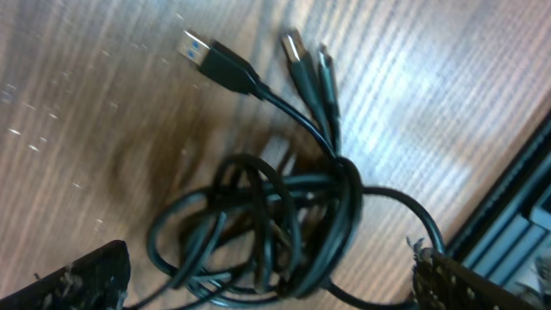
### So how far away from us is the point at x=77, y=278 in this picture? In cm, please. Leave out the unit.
7.2

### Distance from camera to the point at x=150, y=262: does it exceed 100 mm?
Yes.

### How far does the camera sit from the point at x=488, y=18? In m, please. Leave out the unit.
0.173

